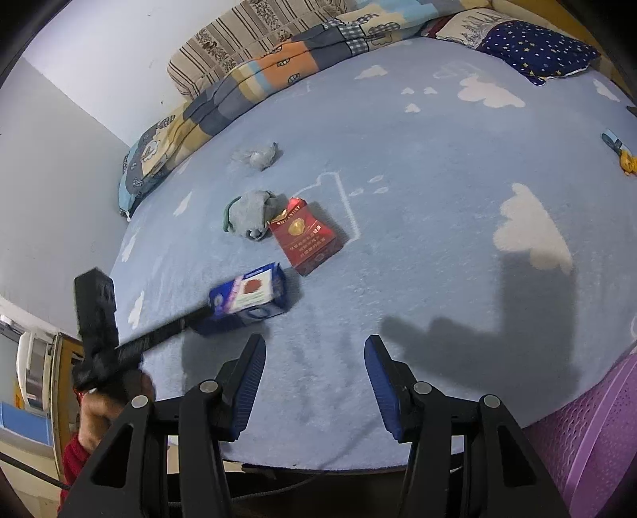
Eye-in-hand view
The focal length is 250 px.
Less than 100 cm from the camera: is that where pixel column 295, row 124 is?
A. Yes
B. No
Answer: A. Yes
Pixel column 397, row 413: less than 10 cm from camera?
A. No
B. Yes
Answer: B. Yes
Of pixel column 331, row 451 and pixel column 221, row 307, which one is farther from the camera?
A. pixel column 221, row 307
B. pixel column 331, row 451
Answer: A. pixel column 221, row 307
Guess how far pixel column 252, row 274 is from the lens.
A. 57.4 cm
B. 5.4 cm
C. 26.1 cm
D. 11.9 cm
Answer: C. 26.1 cm
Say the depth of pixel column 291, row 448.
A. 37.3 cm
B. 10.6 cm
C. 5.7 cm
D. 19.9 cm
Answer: D. 19.9 cm
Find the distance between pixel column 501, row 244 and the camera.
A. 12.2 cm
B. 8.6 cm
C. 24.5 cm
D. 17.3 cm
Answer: D. 17.3 cm
